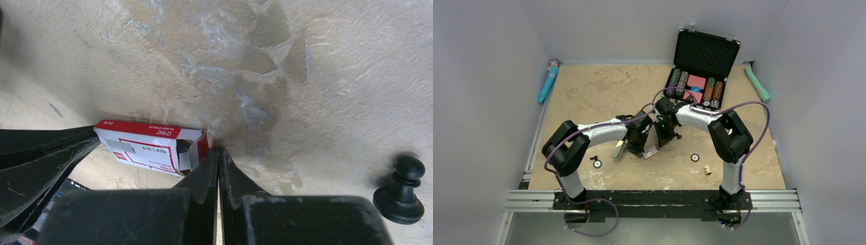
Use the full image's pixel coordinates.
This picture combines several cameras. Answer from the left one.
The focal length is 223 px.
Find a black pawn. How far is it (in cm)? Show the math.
Position in the image: (401, 191)
Endpoints: (398, 222), (399, 155)
Size in pixels = √((399 - 398)² + (222 - 155)²) = 67 px
Actual size ≈ 3.4 cm
Distance from the camera = focal length · actual size / size in pixels = 223 · 3.4 / 67 = 11.3 cm
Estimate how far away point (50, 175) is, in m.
0.114
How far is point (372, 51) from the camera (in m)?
0.083
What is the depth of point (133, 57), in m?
0.121
